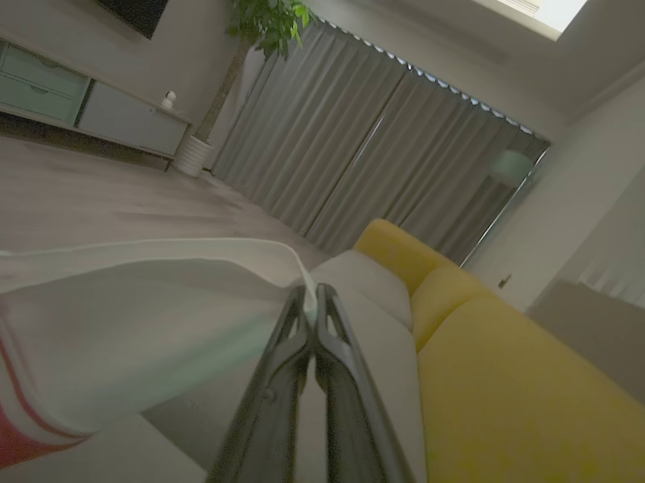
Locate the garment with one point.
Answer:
(101, 323)

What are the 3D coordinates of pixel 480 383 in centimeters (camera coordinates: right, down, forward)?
(37.3, 33.5, 76.6)

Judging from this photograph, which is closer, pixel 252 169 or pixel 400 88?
pixel 400 88

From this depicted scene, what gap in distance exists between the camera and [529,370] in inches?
26.06

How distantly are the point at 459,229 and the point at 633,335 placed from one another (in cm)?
259.0

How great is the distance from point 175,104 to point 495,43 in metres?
2.757

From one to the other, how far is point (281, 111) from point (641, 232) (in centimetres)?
331.8

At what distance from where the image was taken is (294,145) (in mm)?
3778

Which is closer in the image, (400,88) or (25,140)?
(25,140)

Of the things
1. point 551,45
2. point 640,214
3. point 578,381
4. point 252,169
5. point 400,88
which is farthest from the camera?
point 252,169

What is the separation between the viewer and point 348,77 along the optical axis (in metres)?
3.615

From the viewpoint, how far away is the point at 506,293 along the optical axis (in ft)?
6.210

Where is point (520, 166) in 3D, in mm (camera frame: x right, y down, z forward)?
(1573, -598, 2728)

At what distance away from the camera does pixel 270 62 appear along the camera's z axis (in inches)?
149.21

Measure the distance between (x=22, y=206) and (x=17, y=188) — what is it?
0.536ft

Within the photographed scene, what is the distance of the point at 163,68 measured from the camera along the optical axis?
105.90 inches

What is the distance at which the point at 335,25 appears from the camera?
3556 millimetres

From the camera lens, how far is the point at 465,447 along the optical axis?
2.065ft
